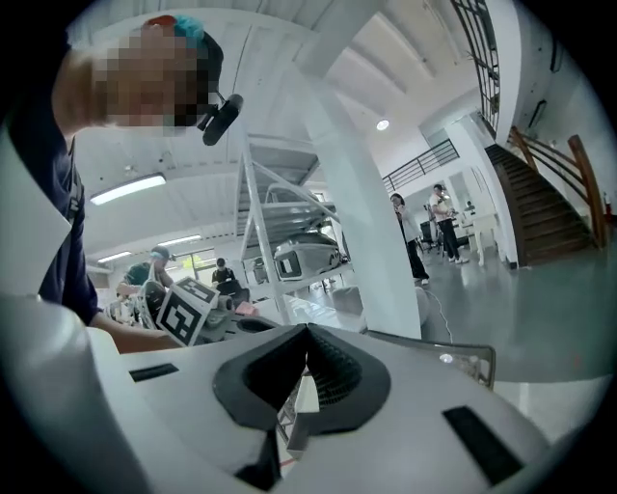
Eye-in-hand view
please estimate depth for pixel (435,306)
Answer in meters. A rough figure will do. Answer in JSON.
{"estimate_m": 1.19}
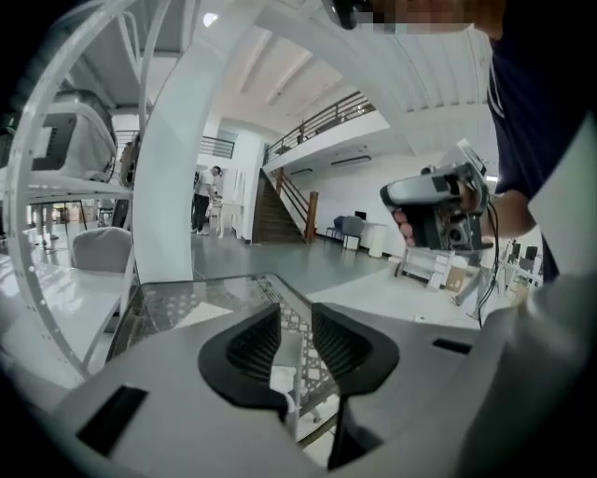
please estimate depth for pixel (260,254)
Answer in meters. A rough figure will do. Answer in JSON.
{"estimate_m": 2.16}
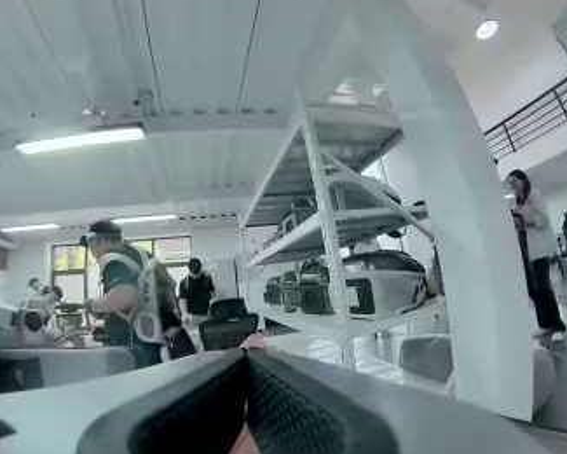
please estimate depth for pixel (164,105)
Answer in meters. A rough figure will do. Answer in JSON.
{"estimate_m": 2.00}
